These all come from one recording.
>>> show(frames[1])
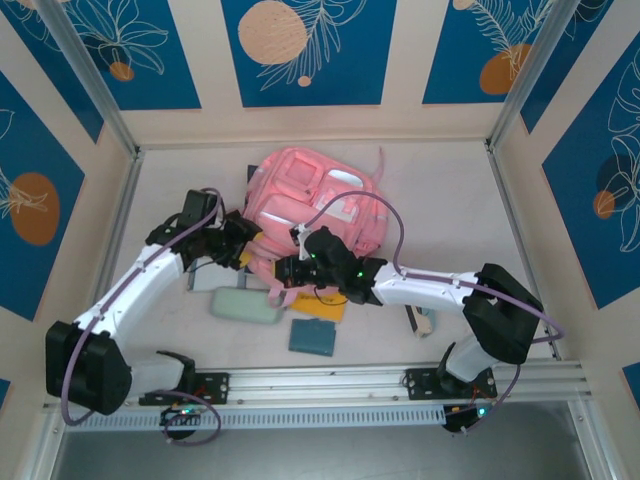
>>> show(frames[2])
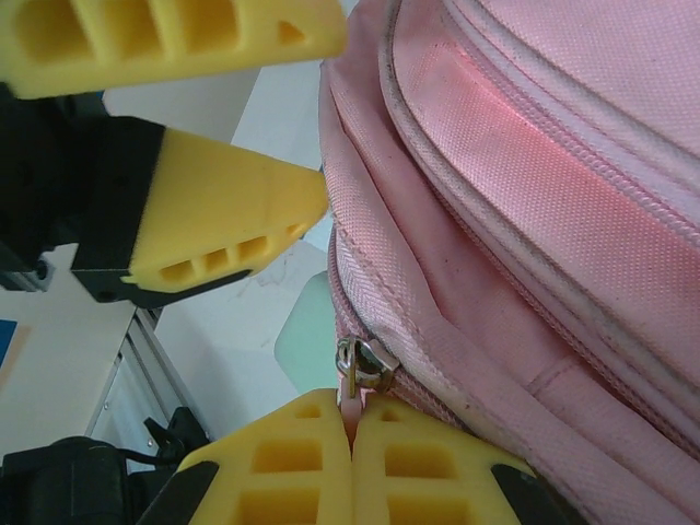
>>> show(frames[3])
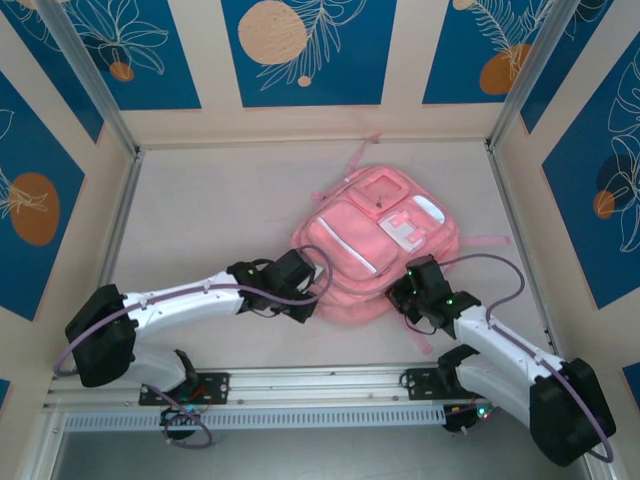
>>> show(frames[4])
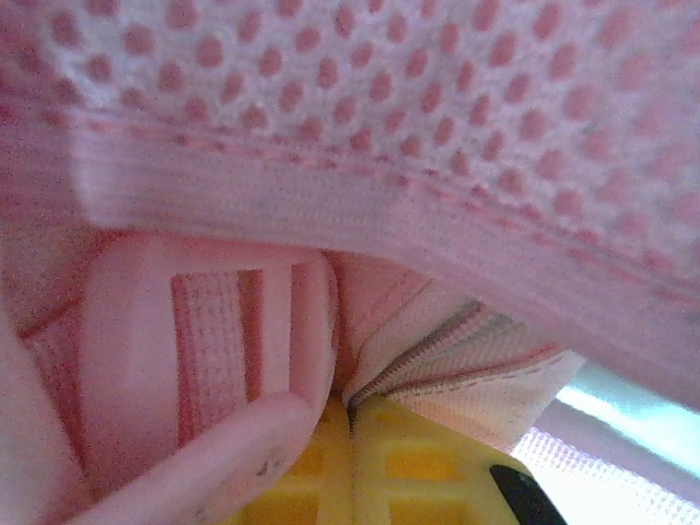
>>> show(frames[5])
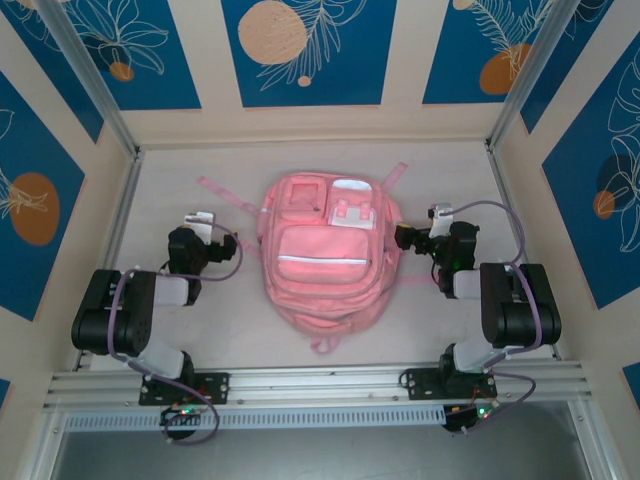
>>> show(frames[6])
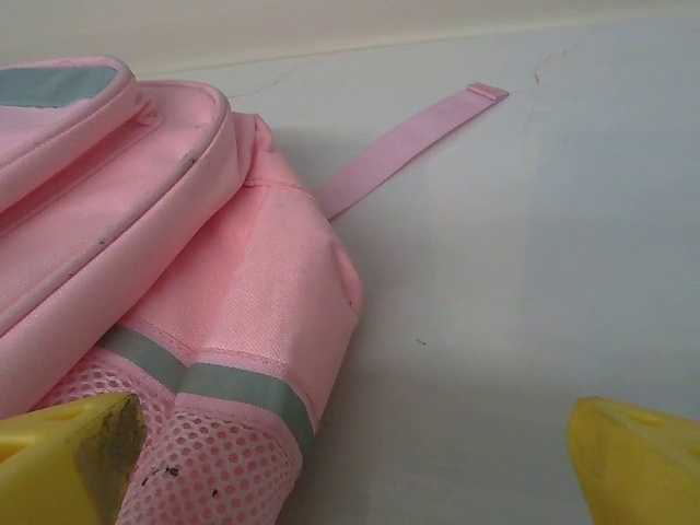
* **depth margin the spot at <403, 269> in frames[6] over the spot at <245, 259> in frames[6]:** 6.7 centimetres
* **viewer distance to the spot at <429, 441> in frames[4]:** 7.1 centimetres
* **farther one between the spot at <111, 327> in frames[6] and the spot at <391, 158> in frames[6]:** the spot at <391, 158> in frames[6]
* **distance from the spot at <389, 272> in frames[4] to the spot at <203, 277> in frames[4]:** 2.9 centimetres
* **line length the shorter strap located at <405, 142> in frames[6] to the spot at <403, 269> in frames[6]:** 10.2 centimetres
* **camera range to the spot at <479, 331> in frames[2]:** 8.3 centimetres
